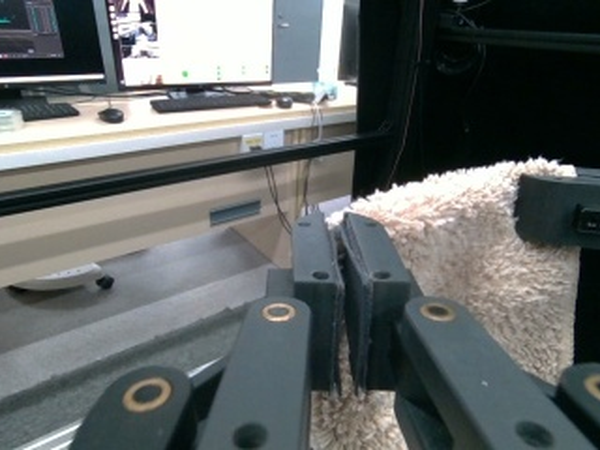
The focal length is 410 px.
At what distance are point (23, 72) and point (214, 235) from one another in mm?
1086

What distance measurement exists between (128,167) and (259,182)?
499 millimetres

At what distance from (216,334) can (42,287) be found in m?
0.712

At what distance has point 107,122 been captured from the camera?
48.08 inches

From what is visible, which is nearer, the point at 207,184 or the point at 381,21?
the point at 381,21

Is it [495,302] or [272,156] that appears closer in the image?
[495,302]

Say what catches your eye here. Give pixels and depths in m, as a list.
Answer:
- towel [465, 254]: 0.162 m

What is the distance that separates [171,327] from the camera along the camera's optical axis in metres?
1.491

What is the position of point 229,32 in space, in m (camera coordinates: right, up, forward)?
(-0.270, 0.738, 1.552)

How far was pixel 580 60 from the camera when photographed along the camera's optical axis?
3.392ft

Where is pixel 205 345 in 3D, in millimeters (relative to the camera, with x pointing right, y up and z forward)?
(-333, -425, 1423)

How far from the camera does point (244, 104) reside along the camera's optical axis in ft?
4.942

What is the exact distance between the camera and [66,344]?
139.3 centimetres

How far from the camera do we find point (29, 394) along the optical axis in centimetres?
120.8

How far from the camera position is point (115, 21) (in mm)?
1352

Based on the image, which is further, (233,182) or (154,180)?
(233,182)

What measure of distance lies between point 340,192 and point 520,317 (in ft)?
5.327

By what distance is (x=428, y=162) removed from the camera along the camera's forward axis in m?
1.434
